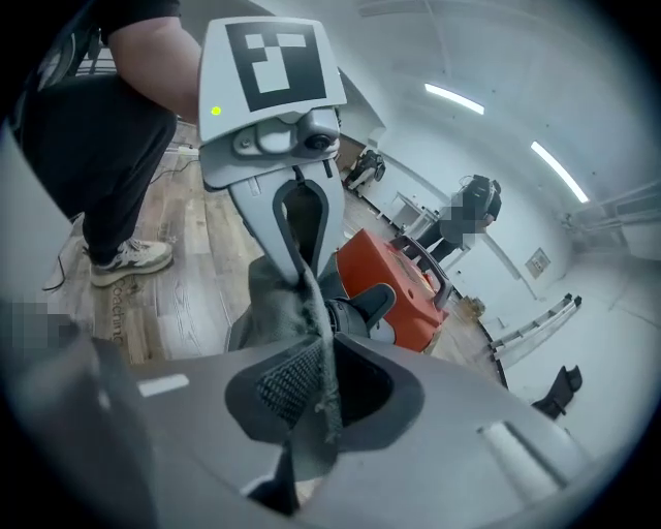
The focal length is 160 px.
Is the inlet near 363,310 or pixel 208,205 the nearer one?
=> The inlet near 363,310, it seems.
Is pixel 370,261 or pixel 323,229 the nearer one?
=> Pixel 323,229, it seems.
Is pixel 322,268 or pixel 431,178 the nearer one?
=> Pixel 322,268, it seems.
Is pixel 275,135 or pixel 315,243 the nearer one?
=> Pixel 275,135, it seems.
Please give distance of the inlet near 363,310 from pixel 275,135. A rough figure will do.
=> Around 17 cm.
